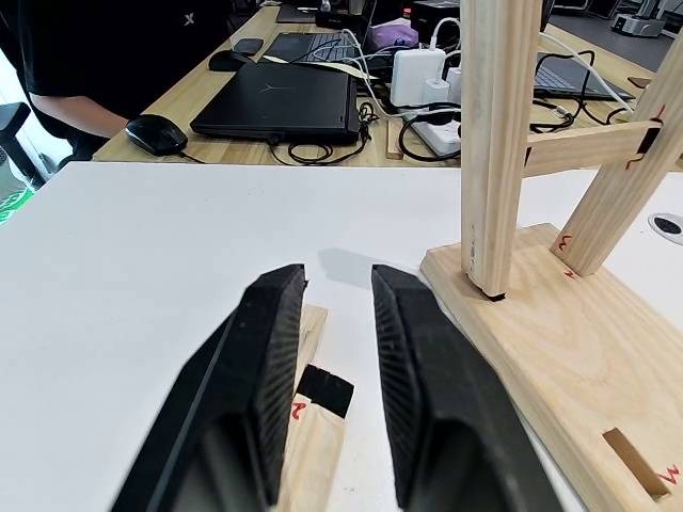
What's the depth of the seat board located at (535, 319) in this frame, in cm? Leave out the unit.

24.1

For this image, is the camera closer to the crossbar located at (583, 145) or not, when compared with the spot at (354, 301)?

yes

Range to the loose leg located at (321, 437), in cm? Leave out the unit.

19.0

How far is the loose leg located at (321, 437) away from the spot at (286, 140), in cm? Leave out the unit.

43.6

What's the camera depth reading for the spot at (608, 267), in cm? Leave out the unit.

31.4

I need to know: is the spot at (86, 390) nearer the camera than the spot at (438, 92) is?

yes

What's the depth of the spot at (286, 140) in this frame, in cm? Leave out the unit.

50.4

